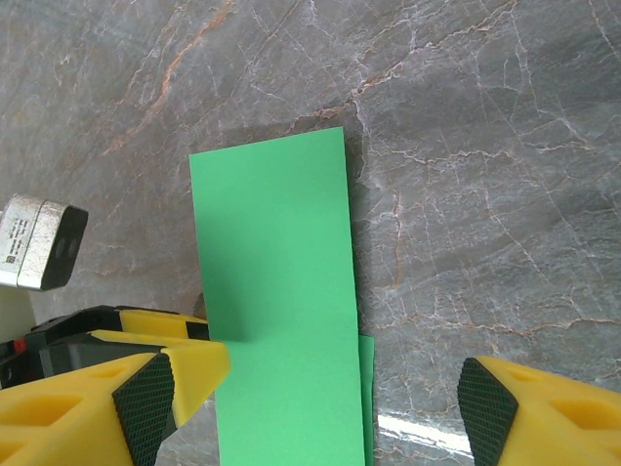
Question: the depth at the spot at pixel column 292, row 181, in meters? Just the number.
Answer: 0.193

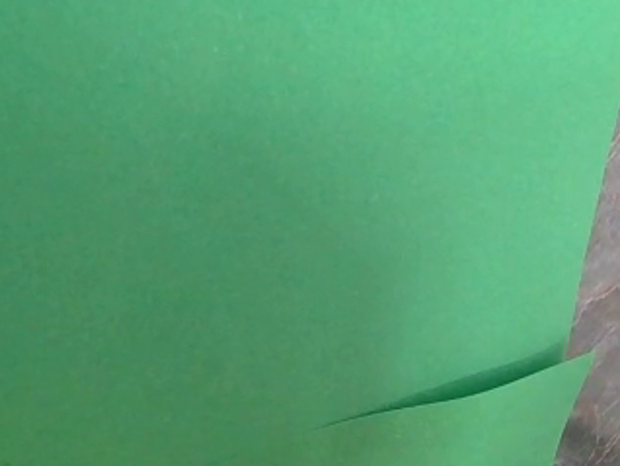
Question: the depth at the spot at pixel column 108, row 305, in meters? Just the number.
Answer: 0.066

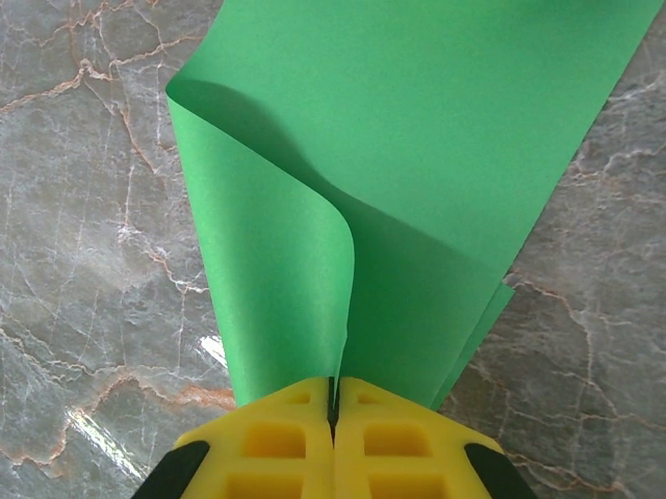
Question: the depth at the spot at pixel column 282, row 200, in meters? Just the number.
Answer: 0.096

